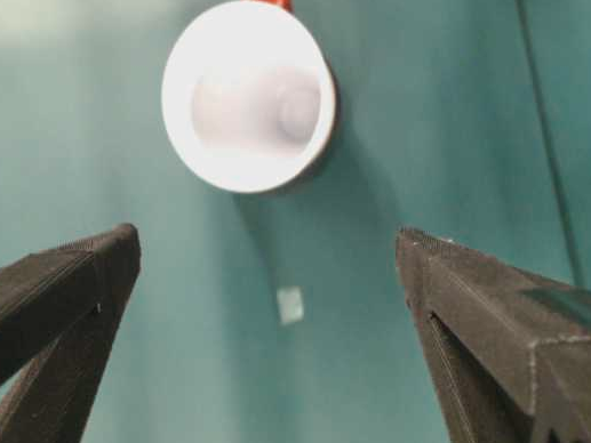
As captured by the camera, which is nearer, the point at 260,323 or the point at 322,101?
the point at 322,101

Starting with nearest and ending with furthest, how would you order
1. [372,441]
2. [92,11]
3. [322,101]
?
[322,101] < [372,441] < [92,11]

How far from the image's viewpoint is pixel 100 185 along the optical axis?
0.399m

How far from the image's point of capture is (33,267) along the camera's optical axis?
8.9cm

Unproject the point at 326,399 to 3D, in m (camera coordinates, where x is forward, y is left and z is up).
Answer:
(0.378, -0.016, -0.095)

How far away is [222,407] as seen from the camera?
0.380m

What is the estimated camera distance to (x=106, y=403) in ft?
1.260

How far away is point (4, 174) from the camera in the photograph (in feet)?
1.320

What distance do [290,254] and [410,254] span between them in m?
0.276

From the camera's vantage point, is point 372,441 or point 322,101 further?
point 372,441

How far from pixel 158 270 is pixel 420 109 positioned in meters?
0.168

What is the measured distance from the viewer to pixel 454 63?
39.6cm

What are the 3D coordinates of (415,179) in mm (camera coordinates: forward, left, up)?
(390, -65, 23)

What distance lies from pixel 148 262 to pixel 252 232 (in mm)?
59

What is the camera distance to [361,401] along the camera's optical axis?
0.377 meters

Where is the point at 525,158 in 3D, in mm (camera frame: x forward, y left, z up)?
(388, -124, 34)

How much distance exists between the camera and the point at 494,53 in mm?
396

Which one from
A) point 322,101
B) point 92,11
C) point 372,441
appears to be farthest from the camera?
point 92,11

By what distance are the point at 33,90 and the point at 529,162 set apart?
0.917 feet

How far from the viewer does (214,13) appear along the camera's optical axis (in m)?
0.314

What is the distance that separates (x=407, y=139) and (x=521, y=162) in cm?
6.3

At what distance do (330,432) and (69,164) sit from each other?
0.206m
